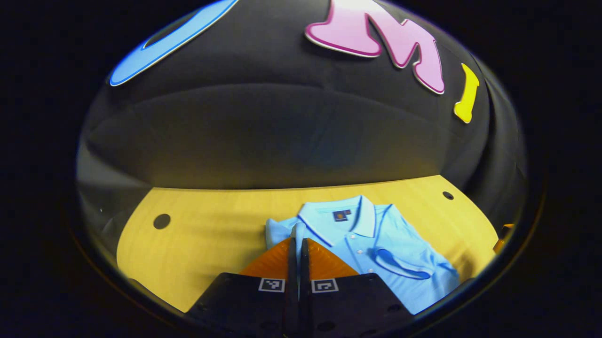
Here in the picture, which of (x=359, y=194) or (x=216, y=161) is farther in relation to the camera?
(x=359, y=194)

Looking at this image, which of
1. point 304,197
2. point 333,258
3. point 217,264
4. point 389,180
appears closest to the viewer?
point 333,258

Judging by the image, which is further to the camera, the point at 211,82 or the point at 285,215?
the point at 285,215

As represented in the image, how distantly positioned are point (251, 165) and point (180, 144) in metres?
0.141

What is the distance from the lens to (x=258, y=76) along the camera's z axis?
14.8 cm

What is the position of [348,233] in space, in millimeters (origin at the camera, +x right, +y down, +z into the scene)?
(82, 129, 252)

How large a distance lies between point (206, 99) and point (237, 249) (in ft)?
0.863

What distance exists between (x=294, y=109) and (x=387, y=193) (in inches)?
12.93

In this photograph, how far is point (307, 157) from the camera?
0.271 meters

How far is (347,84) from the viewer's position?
175 mm

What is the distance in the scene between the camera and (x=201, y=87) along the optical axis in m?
0.135

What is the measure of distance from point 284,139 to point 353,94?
0.439 ft

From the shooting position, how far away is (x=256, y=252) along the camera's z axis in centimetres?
20.7

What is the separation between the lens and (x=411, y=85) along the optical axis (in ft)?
0.575

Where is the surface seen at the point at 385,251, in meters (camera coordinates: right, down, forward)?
(0.132, 0.146, 0.187)

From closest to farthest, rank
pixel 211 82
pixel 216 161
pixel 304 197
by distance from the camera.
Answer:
pixel 211 82 → pixel 216 161 → pixel 304 197

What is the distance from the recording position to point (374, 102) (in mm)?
201

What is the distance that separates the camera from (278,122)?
207 mm

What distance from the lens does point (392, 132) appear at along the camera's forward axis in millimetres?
254

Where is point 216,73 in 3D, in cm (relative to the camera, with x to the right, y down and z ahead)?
(-11.2, -14.2, 12.7)

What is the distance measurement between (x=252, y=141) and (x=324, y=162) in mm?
141

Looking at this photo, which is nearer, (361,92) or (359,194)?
(361,92)

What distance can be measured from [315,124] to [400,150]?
0.220 m
